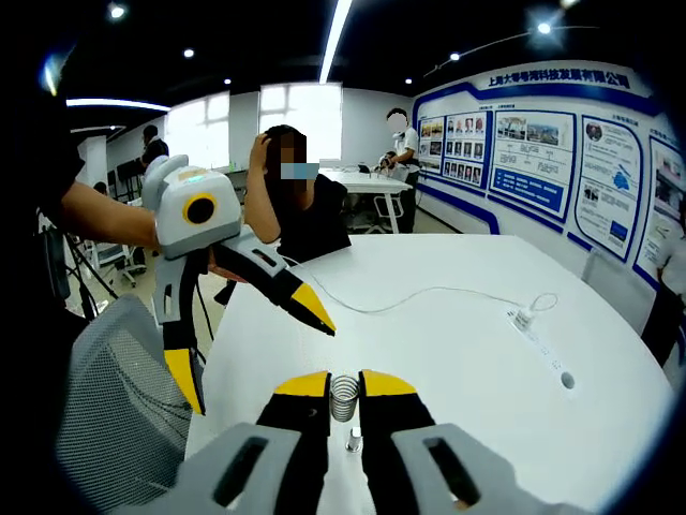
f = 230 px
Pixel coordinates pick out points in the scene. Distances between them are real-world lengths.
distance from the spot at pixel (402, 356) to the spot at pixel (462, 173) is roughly 3.3 m
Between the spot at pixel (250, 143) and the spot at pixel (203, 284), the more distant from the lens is the spot at pixel (250, 143).
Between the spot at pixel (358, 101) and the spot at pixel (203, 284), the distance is 4.3 m.
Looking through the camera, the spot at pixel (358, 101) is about 3.7 m away.
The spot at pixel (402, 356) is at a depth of 0.3 m.
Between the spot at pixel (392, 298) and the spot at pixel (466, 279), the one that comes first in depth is the spot at pixel (392, 298).
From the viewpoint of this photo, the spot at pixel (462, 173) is 2.8 m away.
